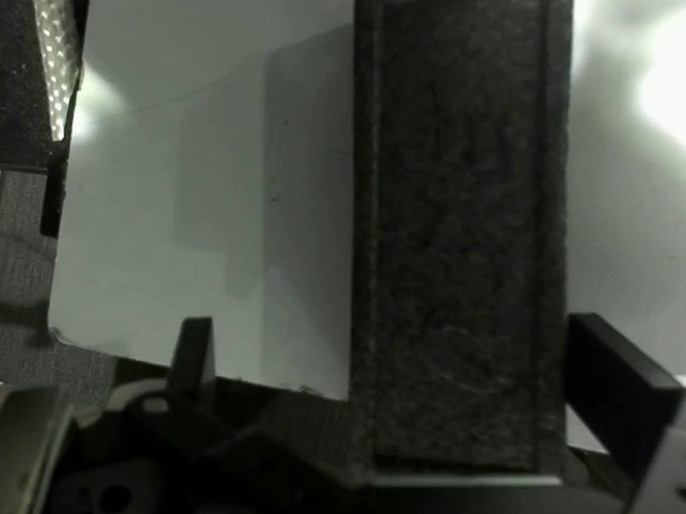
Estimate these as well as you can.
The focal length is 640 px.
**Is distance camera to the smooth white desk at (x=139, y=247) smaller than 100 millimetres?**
No

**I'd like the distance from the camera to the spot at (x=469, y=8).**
Approx. 161 millimetres

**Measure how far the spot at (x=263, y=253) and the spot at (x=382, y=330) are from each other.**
Approx. 53 millimetres

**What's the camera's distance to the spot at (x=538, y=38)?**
Approx. 159 millimetres

